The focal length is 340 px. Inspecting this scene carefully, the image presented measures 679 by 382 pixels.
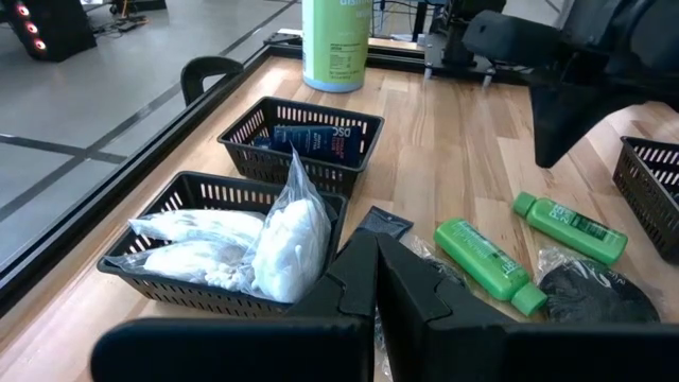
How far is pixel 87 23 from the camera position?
304.9cm

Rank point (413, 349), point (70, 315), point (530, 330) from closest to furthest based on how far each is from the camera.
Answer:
point (530, 330)
point (413, 349)
point (70, 315)

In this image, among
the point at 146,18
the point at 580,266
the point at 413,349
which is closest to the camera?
the point at 413,349

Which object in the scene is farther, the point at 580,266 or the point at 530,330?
the point at 580,266

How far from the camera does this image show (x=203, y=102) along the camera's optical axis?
49.2 centimetres

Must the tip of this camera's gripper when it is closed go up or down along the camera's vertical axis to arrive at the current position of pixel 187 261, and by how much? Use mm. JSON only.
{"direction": "down", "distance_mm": 25}

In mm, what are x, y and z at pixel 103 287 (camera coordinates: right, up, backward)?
(-192, -75, -274)

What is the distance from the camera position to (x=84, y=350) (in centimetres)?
23.6

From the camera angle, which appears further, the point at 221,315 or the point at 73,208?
the point at 73,208

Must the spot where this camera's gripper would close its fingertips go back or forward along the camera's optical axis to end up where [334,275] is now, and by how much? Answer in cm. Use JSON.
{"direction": "back", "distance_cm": 3.5}

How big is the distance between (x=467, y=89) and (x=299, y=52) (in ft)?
1.069

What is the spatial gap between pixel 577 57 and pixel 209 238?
28.6cm

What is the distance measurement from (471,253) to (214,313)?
211 millimetres

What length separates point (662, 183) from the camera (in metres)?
0.400

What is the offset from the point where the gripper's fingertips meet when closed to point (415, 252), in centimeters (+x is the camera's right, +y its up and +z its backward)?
(5.7, -3.4, -20.6)

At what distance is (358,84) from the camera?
0.577 m

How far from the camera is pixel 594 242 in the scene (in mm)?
308

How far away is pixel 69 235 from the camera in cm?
30.1

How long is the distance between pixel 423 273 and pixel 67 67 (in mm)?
3648

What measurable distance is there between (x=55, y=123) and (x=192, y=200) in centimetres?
246.6

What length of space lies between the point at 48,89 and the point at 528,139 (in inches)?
124.47

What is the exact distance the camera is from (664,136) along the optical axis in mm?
506

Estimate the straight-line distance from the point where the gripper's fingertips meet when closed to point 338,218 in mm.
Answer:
167

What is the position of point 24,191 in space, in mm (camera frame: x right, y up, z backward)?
(-1519, 12, -1629)

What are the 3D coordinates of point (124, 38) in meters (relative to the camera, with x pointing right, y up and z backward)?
(-2.129, 1.523, -3.332)

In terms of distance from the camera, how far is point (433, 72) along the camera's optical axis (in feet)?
2.088

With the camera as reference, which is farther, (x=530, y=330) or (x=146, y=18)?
(x=146, y=18)
